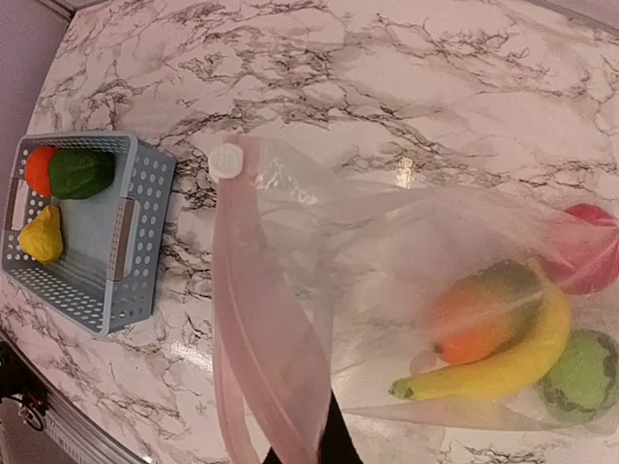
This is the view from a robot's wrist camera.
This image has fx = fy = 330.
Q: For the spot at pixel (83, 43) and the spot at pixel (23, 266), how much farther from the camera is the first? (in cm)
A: 7.0
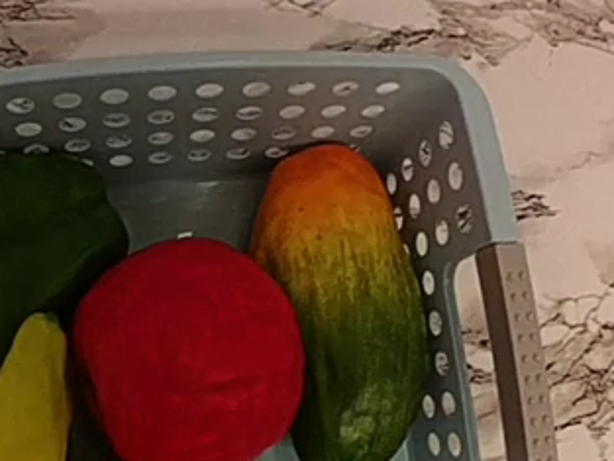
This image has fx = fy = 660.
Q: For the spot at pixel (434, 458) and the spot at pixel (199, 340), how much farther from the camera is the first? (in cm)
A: 5.7
